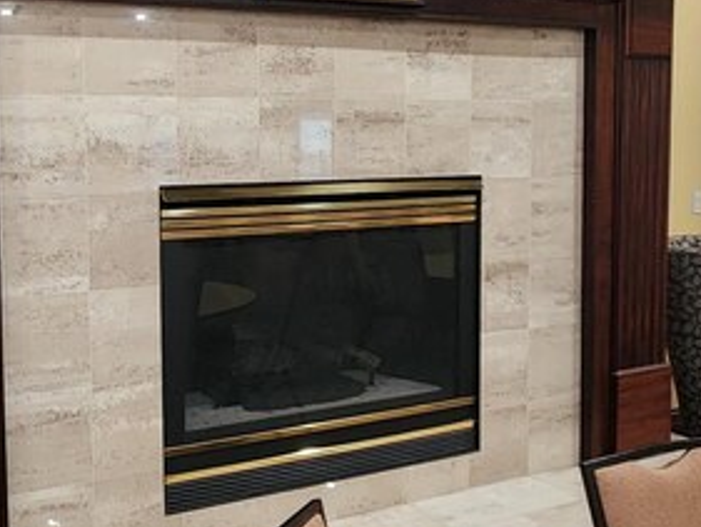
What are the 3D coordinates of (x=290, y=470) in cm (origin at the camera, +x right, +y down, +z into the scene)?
(-19, 65, 305)

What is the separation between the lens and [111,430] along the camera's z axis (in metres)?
2.67

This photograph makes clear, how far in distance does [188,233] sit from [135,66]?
1.64 ft

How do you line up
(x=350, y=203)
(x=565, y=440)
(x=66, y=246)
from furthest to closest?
(x=565, y=440)
(x=350, y=203)
(x=66, y=246)

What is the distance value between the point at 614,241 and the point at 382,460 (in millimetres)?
1152

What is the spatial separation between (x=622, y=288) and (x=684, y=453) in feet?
4.79

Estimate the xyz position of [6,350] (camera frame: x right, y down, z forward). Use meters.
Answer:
(-0.91, 0.23, 2.48)

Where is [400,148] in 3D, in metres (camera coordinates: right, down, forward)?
(0.16, -0.37, 3.08)

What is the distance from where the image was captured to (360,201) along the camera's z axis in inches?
119

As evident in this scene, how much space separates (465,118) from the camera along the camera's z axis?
10.5 ft

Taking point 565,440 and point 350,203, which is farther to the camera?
point 565,440

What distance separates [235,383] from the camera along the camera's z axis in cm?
295

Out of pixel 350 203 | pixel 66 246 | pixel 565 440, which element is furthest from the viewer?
pixel 565 440

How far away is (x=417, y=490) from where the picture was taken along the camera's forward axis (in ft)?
10.7

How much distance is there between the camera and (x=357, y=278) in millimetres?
3121

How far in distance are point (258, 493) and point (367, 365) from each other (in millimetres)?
551

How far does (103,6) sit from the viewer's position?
8.21 ft

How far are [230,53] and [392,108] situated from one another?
0.58 metres

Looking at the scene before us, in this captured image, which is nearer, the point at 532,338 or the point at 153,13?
the point at 153,13

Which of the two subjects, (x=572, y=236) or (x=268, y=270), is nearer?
(x=268, y=270)

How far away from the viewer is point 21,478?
2540 mm

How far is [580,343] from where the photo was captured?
11.6 feet

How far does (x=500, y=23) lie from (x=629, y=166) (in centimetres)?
75
